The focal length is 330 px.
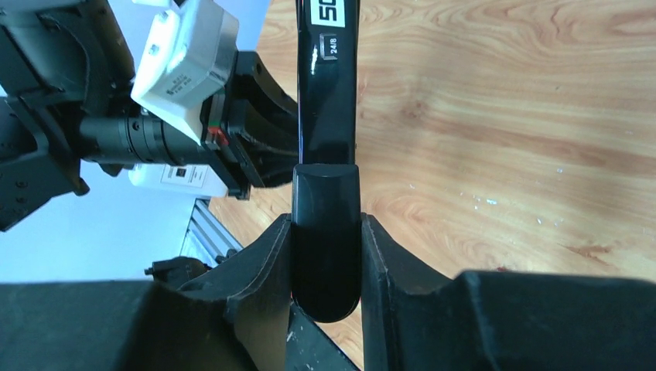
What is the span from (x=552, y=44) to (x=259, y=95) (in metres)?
0.233

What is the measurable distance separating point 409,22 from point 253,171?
0.857 ft

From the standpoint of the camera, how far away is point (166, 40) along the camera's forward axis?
14.9cm

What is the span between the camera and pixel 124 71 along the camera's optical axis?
21.6cm

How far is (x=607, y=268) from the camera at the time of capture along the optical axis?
0.709 feet

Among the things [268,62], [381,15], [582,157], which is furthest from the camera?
[268,62]

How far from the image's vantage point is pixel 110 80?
8.32 inches

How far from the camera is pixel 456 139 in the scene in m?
0.309

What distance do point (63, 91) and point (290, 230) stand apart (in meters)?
0.188

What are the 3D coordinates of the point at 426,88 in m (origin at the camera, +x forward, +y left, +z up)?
(0.342, -0.105, 0.098)

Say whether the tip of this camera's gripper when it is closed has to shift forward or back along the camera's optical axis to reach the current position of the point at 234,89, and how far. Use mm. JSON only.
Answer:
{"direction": "forward", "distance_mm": 62}

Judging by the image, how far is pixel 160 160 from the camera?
24.1 cm

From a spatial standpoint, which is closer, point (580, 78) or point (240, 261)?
point (240, 261)

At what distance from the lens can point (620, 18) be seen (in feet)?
0.762

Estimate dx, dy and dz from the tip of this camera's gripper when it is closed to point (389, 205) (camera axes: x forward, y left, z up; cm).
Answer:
(20.4, -7.5, -0.6)

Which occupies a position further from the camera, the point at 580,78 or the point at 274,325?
the point at 580,78

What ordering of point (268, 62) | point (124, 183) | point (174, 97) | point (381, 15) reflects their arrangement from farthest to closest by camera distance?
point (124, 183), point (268, 62), point (381, 15), point (174, 97)

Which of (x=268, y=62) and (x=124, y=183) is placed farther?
(x=124, y=183)

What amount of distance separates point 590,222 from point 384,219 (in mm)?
175

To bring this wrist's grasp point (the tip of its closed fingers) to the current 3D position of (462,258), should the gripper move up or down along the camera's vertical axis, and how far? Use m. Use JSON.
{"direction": "down", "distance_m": 0.047}

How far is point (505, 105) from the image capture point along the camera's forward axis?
0.281m

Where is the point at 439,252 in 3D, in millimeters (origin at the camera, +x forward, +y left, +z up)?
(304, -105, -63)

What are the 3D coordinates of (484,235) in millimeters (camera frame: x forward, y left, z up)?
(277, -134, -43)

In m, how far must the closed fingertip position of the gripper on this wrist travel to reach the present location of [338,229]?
0.025

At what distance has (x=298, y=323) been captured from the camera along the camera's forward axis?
1.398 feet

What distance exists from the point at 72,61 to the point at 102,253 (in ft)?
1.900

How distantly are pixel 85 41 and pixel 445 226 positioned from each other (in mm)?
300
